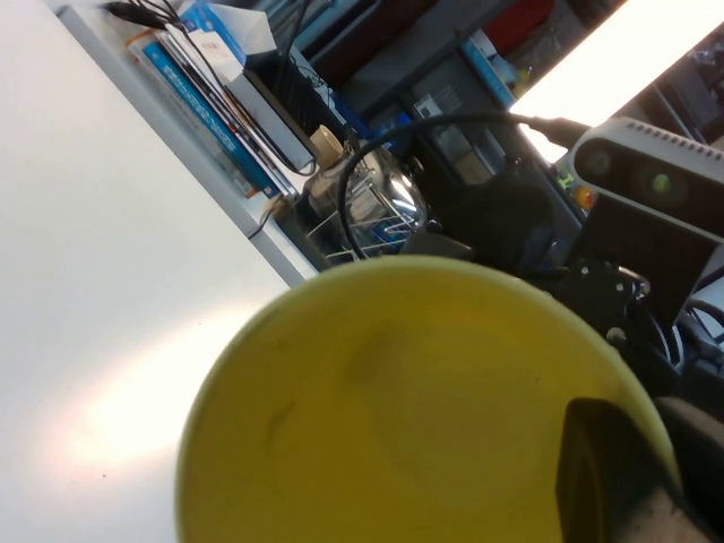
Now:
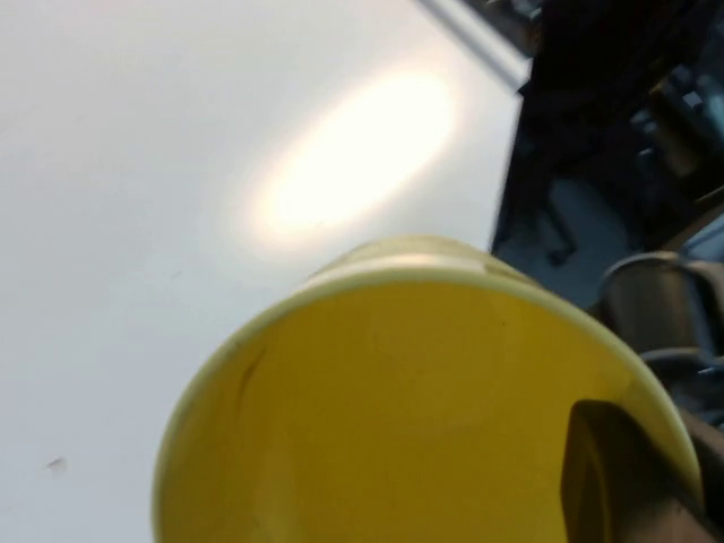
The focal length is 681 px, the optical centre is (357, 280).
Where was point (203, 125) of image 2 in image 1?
[38, 329]
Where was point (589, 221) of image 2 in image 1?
hidden
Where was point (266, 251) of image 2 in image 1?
[79, 473]
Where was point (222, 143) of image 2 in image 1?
[55, 350]
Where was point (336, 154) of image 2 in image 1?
[181, 368]
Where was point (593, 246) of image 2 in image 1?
hidden
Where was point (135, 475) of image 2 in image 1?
out of view
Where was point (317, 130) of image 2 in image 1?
[165, 342]
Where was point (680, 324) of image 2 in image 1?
out of view
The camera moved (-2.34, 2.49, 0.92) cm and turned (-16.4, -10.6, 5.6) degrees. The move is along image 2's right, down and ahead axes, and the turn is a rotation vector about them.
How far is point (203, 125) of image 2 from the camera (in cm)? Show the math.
In image 1: (38, 329)
Lens distortion: small
With the camera's turn undone = (38, 329) rotated by (16.4, 10.6, -5.6) degrees = (175, 158)
Parallax in y = 158 - 125 = 33 px
Pixels from centre = 158 - 280 = -122 px
Depth = (focal length × move down - pixels from centre × move ahead) / parallax = (681 × 2.49 - (-122) × 0.92) / 33 = (1695.69 - (-112.24)) / 33 = 1807.93 / 33 = 54.8 cm
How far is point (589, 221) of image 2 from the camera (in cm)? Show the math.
In image 1: hidden, so can't triangulate
Depth by eye ≈ 234.1 cm
